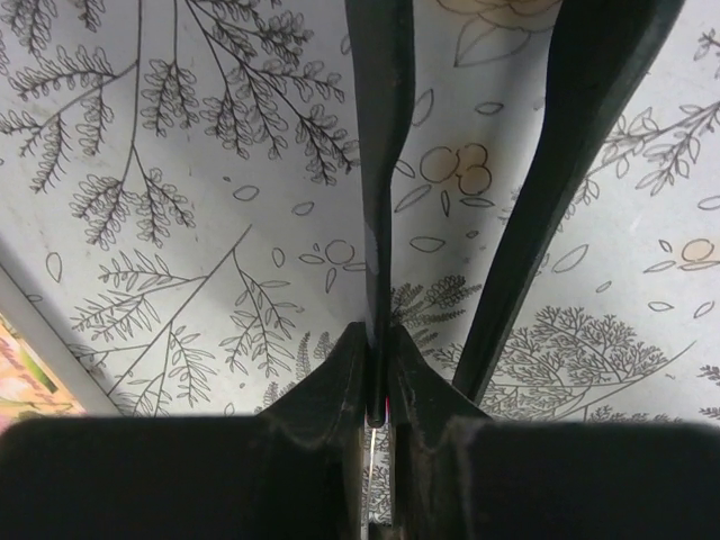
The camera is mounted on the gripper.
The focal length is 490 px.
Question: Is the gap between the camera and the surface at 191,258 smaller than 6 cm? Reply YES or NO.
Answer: NO.

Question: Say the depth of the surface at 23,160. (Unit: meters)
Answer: 0.129 m.

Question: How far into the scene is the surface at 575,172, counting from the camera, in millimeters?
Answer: 106 mm.

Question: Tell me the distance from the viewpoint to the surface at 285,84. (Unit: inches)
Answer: 4.3 in.

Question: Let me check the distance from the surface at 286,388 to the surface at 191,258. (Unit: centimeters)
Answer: 5.8 cm.

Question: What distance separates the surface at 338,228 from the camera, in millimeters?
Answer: 131 mm.

